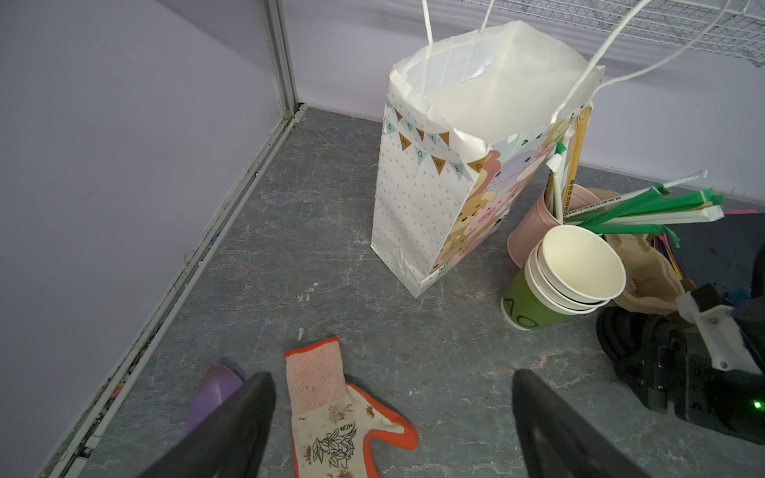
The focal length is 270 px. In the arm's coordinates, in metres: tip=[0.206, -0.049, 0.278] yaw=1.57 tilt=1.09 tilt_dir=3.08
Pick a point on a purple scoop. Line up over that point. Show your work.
Purple scoop: at (221, 382)
Going straight down, the gripper lands at: (359, 423)
Gap right in the picture ≈ -0.162 m
Gap up in the picture ≈ 0.038 m
Picture right, in the arm's axes = (cos(yaw), sin(yaw)) = (cos(1.57), sin(1.57)) = (0.001, 1.000)
Picture up, in the arm's axes = (-sin(yaw), cos(yaw)) = (-1.000, 0.001)
Move = gap right * picture right + gap up * picture up = -0.162 * (0.001, 1.000) + 0.038 * (-1.000, 0.001) = (-0.038, -0.162) m
New position = tip + move = (0.206, -0.049) + (-0.038, -0.162) = (0.168, -0.211) m
Length of the move = sqrt((-0.038)^2 + (-0.162)^2) = 0.166 m
Lined up before the move (within 0.02 m)? 0.166 >= 0.02, so no
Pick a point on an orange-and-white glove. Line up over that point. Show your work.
Orange-and-white glove: at (338, 417)
Going straight down, the gripper lands at: (359, 423)
Gap right in the picture ≈ -0.023 m
Gap up in the picture ≈ 0.006 m
Picture right, in the arm's axes = (cos(yaw), sin(yaw)) = (cos(1.57), sin(1.57)) = (0.001, 1.000)
Picture up, in the arm's axes = (-sin(yaw), cos(yaw)) = (-1.000, 0.001)
Move = gap right * picture right + gap up * picture up = -0.023 * (0.001, 1.000) + 0.006 * (-1.000, 0.001) = (-0.006, -0.023) m
New position = tip + move = (0.206, -0.049) + (-0.006, -0.023) = (0.200, -0.072) m
Length of the move = sqrt((-0.006)^2 + (-0.023)^2) = 0.024 m
Lined up before the move (within 0.02 m)? 0.024 >= 0.02, so no
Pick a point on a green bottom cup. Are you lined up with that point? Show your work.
Green bottom cup: at (527, 314)
Going straight down, the gripper lands at: (359, 423)
Gap right in the picture ≈ 0.213 m
Gap up in the picture ≈ 0.113 m
Picture right, in the arm's axes = (cos(yaw), sin(yaw)) = (cos(1.57), sin(1.57)) = (0.001, 1.000)
Picture up, in the arm's axes = (-sin(yaw), cos(yaw)) = (-1.000, 0.001)
Move = gap right * picture right + gap up * picture up = 0.213 * (0.001, 1.000) + 0.113 * (-1.000, 0.001) = (-0.113, 0.213) m
New position = tip + move = (0.206, -0.049) + (-0.113, 0.213) = (0.093, 0.164) m
Length of the move = sqrt((-0.113)^2 + 0.213^2) = 0.241 m
Lined up (within 0.02 m)? 0.241 >= 0.02, so no
